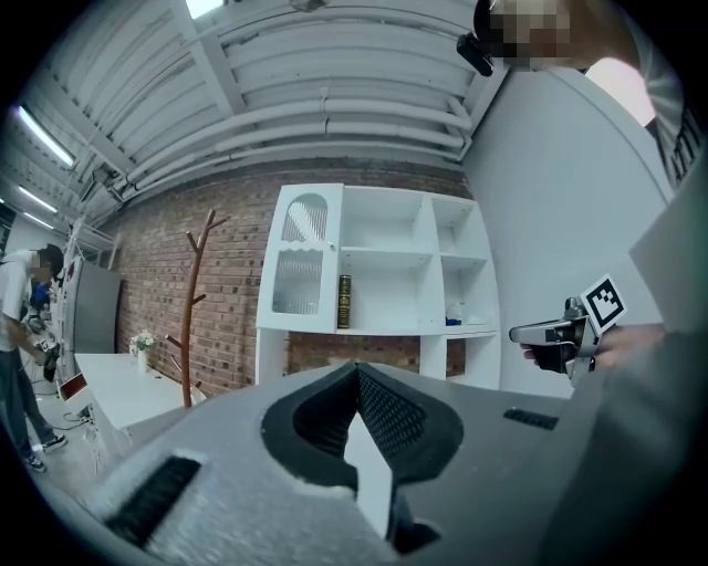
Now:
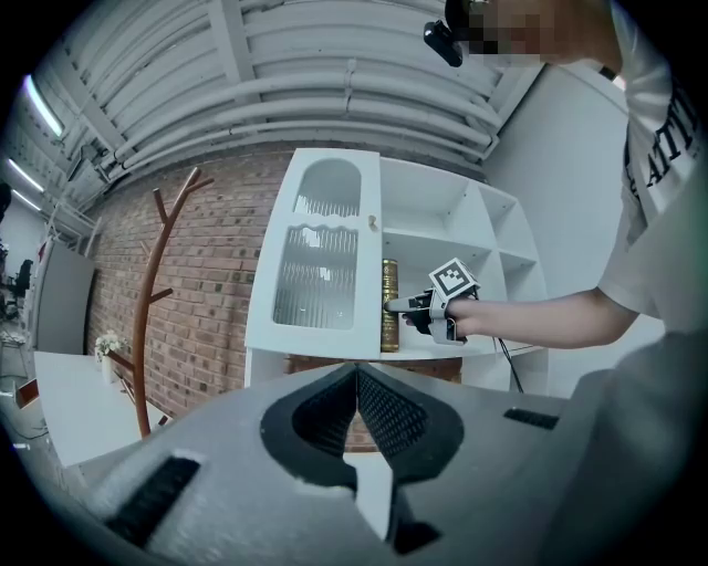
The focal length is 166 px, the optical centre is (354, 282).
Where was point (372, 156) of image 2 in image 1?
[337, 187]
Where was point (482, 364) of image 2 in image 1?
[433, 342]
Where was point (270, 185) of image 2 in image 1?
[268, 205]
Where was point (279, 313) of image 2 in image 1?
[276, 306]
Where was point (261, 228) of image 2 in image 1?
[264, 242]
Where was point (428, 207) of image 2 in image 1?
[394, 217]
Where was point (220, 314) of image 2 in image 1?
[238, 310]
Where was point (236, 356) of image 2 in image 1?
[250, 340]
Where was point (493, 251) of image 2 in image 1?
[435, 256]
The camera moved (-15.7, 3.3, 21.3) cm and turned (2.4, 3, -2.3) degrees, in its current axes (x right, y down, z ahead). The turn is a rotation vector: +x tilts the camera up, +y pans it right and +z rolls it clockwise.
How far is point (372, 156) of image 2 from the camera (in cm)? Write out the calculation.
Match in image 1: (337, 187)
Lens distortion: too large to triangulate
Depth: about 49.2 cm
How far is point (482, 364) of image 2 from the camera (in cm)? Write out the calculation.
Match in image 1: (433, 342)
Lens distortion: too large to triangulate
Depth: about 45.8 cm
